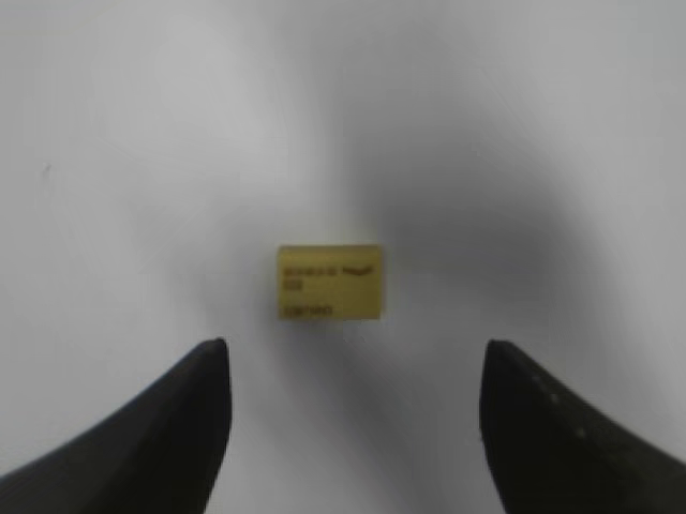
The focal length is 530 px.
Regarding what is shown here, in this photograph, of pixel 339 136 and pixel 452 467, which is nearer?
pixel 339 136

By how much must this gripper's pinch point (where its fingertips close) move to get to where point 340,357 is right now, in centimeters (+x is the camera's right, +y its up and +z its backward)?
(-0.3, -0.8, -5.4)

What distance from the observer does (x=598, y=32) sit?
15.5 centimetres

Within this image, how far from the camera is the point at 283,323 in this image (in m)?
0.17

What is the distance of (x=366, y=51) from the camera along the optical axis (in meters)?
0.15

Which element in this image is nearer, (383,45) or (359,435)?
(383,45)

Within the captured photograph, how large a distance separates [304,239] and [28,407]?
10.8 centimetres

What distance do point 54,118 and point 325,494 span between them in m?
0.15

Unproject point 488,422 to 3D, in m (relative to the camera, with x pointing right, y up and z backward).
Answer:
(0.031, -0.040, -0.114)

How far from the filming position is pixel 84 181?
16.1cm

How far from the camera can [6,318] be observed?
0.555ft

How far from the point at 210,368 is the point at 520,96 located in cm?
11.7

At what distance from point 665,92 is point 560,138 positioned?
33mm

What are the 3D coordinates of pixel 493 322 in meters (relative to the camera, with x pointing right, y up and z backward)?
(0.049, -0.028, -0.173)

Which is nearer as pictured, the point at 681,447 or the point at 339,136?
the point at 339,136

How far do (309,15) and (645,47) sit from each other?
3.90 inches

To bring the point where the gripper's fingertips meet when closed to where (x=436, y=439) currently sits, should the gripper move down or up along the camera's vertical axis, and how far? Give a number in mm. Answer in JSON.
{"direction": "down", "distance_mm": 38}

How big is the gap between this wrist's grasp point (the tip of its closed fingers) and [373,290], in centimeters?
4.2

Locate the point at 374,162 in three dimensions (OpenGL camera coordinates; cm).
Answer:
(1.0, 2.3, -16.1)

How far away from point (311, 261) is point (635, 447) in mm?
99

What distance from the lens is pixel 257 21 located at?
15.2cm

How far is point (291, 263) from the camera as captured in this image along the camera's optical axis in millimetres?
158

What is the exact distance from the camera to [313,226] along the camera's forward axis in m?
0.17

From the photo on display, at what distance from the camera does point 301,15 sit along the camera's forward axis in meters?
0.15

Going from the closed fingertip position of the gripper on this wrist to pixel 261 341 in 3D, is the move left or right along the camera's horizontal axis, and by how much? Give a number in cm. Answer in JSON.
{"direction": "left", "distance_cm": 2.9}
